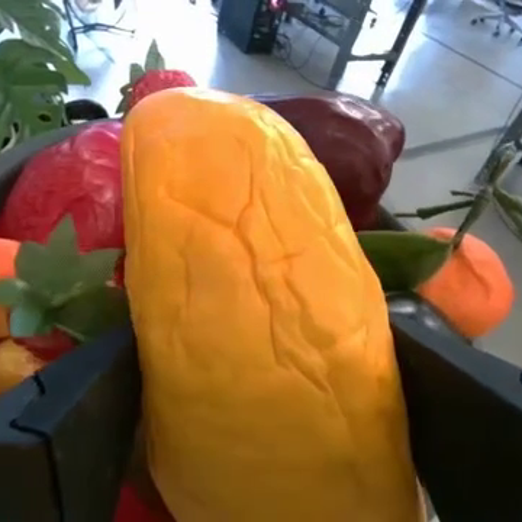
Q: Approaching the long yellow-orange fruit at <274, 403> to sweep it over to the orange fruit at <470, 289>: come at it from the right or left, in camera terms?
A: Left
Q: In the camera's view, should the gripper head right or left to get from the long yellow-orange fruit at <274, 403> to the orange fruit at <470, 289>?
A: Right
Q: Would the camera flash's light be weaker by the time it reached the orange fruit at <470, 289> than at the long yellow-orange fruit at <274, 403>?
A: Yes
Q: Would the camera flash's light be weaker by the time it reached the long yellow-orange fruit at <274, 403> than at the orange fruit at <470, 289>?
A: No
